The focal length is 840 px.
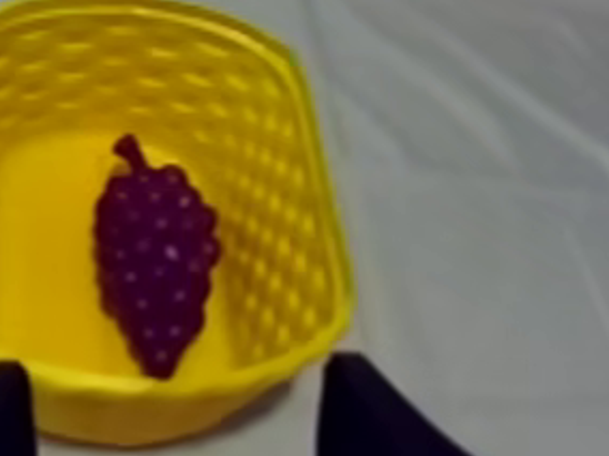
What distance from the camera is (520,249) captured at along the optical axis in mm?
543

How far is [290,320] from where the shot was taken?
398mm

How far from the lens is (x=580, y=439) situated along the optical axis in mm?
473

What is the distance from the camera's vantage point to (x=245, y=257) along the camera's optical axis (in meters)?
0.45

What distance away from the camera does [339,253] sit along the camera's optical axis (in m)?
0.37

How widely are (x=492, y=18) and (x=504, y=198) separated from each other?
0.20 m

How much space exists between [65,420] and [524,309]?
11.84 inches

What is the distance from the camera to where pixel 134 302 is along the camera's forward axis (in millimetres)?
397

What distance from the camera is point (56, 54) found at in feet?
1.36

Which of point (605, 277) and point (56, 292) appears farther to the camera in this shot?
point (605, 277)

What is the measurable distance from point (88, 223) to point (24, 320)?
6.9 cm

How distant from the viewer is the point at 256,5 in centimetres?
60.3

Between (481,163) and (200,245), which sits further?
(481,163)

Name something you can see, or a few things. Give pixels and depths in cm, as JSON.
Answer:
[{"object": "yellow basket", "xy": [292, 189], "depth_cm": 41.6}]

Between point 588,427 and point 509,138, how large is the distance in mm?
224

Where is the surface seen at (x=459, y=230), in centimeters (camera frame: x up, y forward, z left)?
(-0.2, 53.7, -10.1)

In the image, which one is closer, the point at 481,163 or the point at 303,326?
the point at 303,326

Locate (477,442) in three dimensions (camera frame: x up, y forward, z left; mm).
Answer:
(-120, 453, -99)
